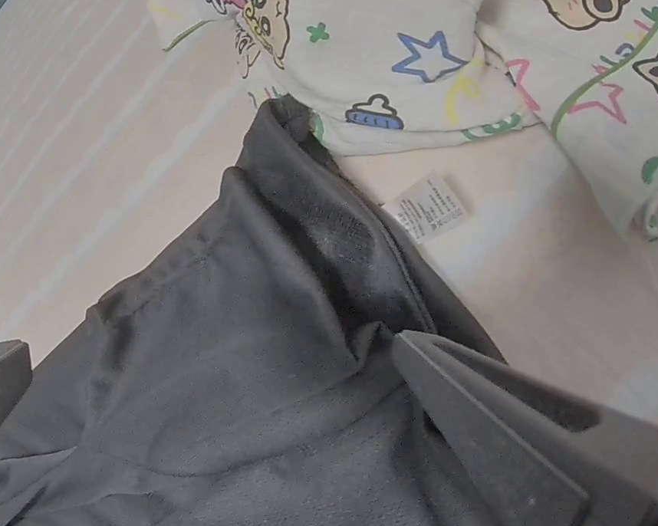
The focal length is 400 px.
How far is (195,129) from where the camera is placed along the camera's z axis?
0.730 ft

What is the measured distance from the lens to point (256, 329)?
0.16 m

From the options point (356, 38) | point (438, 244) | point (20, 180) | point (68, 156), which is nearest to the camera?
point (356, 38)

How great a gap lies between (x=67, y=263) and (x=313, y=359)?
8.68 inches

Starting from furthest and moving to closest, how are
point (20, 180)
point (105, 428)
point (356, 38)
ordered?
point (20, 180) > point (105, 428) > point (356, 38)

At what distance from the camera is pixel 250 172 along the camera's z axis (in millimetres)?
162

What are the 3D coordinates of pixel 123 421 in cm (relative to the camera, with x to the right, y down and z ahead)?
(-9.2, 8.2, 17.6)

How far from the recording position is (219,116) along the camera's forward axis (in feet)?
0.70

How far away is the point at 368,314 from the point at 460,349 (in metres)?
0.06

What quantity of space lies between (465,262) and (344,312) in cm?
4.6

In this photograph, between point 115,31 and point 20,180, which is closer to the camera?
point 115,31

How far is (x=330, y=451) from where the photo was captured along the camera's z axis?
0.443ft

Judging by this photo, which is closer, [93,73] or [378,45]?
[378,45]

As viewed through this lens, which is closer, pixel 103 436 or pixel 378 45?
pixel 378 45

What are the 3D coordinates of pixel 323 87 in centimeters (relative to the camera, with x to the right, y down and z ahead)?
(0.0, -6.1, 13.5)

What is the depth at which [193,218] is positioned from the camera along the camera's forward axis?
8.24 inches

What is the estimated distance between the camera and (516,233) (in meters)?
0.14

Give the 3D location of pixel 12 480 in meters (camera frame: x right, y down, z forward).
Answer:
(-0.198, 0.169, 0.214)

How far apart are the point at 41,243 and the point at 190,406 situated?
23.4 centimetres

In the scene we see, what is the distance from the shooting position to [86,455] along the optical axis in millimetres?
187

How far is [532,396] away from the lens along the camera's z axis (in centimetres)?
7.9

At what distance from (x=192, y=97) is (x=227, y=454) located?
0.20 meters
